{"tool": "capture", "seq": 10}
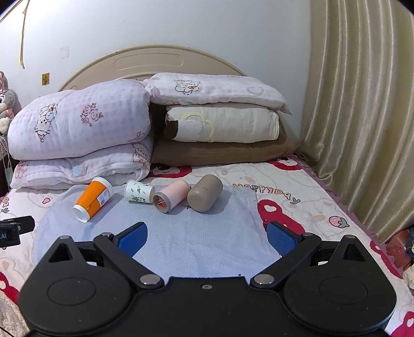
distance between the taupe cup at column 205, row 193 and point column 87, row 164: 44.3 centimetres
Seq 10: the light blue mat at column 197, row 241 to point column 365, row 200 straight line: 80.3 centimetres
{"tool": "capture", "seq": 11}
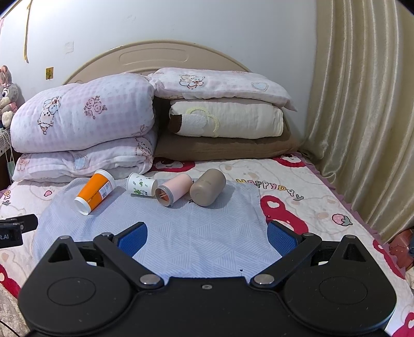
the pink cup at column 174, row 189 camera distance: 52.2 centimetres
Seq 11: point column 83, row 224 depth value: 43.8 centimetres
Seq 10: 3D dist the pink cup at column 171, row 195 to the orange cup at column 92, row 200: 23.3 centimetres
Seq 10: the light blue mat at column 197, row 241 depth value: 45.7 centimetres
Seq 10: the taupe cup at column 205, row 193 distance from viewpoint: 51.8 centimetres
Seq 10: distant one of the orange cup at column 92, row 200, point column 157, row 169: Point column 157, row 169
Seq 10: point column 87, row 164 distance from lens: 60.1 centimetres
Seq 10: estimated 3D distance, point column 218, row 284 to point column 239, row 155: 78.4 centimetres
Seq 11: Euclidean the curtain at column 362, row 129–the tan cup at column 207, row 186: 86.9 centimetres
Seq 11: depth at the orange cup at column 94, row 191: 48.4 centimetres
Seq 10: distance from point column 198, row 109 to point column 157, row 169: 29.0 centimetres
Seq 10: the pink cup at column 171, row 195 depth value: 52.5 centimetres
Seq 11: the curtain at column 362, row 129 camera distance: 72.4 centimetres
